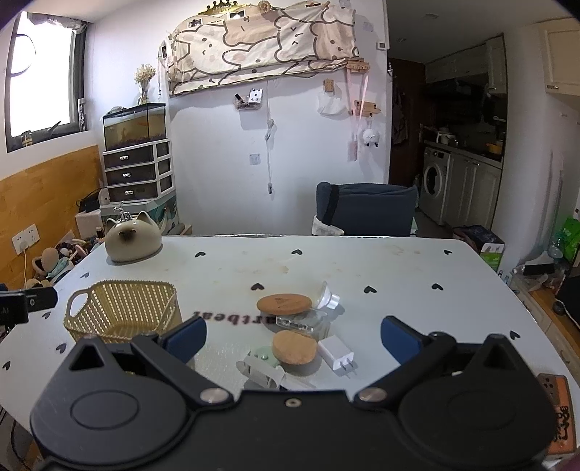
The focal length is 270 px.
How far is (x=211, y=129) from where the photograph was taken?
4.081 ft

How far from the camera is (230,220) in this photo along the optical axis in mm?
1469

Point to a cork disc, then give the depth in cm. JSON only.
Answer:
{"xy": [294, 347], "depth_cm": 38.9}

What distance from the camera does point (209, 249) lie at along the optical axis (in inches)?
28.38

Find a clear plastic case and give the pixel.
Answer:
(297,321)

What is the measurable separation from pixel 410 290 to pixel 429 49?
294.0 centimetres

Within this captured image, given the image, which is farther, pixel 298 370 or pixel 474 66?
pixel 474 66

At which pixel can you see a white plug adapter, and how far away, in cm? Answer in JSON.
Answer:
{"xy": [338, 354], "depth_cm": 36.8}

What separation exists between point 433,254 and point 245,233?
3.481ft

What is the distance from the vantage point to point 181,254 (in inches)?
27.38

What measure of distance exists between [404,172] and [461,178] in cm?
108.4

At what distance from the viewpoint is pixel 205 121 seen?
122.3 cm

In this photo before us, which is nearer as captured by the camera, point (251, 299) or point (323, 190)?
point (251, 299)

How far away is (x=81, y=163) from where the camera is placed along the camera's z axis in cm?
113.6

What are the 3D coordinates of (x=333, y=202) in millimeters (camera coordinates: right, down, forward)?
(132, -174, 937)

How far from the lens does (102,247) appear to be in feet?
2.429

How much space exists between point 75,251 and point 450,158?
3.151 meters

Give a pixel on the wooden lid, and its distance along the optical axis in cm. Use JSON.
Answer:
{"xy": [285, 303], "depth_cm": 46.8}

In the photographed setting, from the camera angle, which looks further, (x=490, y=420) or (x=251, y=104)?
(x=251, y=104)

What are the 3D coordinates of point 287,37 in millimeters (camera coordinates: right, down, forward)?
(-40, -1017, 979)

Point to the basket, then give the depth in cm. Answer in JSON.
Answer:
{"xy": [123, 311], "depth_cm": 42.7}

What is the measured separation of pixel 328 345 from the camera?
1.268 ft
